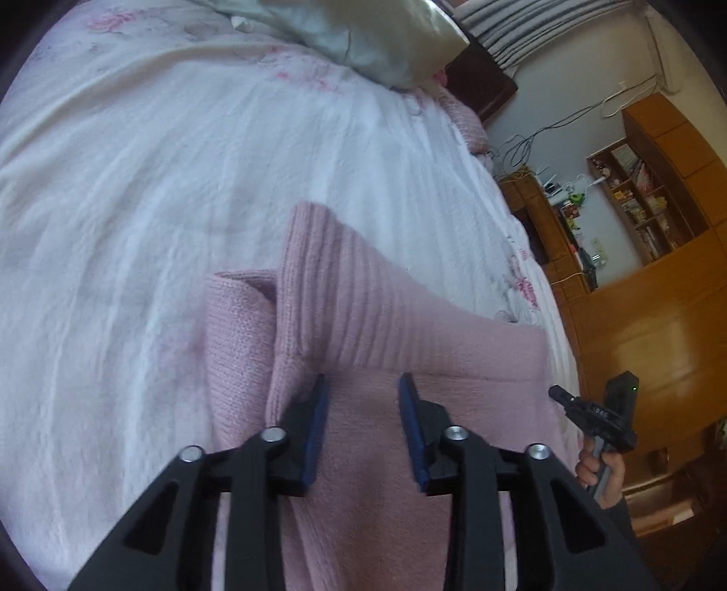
Query: Which is the closer of the two, the point at (291, 137) or the point at (277, 190)?
Result: The point at (277, 190).
Query: Give me the direct distance from the point at (277, 190) to the point at (513, 468). Use centimeters. A rough figure will do.
Result: Approx. 20 cm.
Query: What is the distance between the camera and the point at (335, 423)? Use centimeters. A rough figure will do.
Result: Approx. 12 cm.
Query: Of the point at (513, 468) and the point at (516, 339), which sits deeper in the scene?
Result: The point at (516, 339).
Query: How much distance separates the camera from the point at (446, 474)? Use centimeters. A rough figure will do.
Result: Approx. 6 cm.
